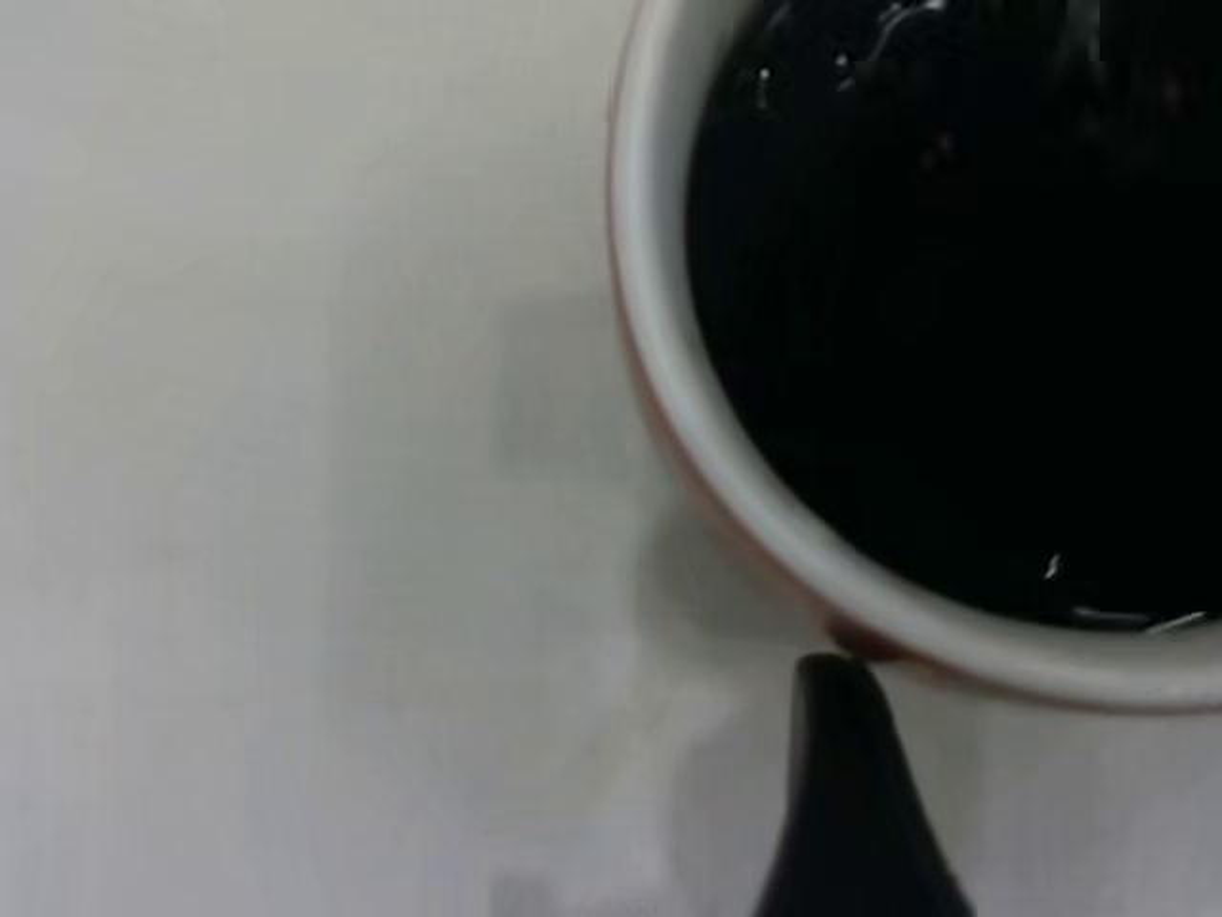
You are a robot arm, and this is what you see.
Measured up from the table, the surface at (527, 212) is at 0.000 metres.
